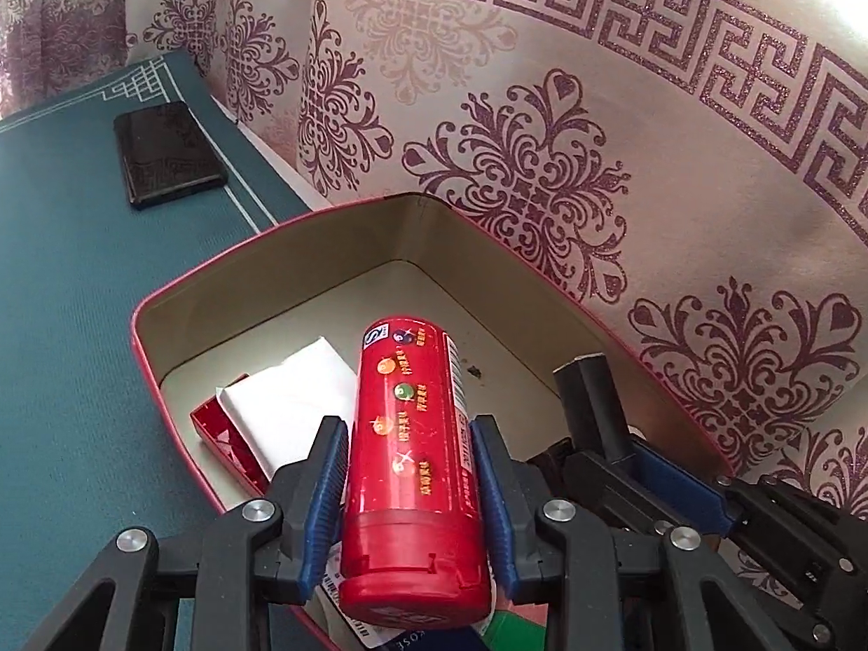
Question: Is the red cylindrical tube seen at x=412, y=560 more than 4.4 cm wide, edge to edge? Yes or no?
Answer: No

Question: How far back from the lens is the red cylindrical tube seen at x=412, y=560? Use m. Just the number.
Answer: 0.081

